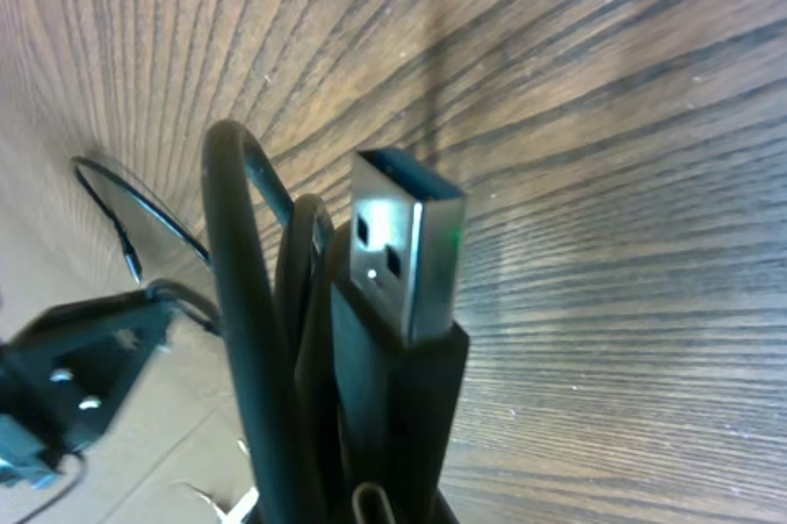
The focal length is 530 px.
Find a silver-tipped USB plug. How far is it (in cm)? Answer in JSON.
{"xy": [411, 212], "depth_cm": 7.3}
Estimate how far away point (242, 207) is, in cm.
7.3
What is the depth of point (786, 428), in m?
0.121
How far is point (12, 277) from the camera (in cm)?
82.6
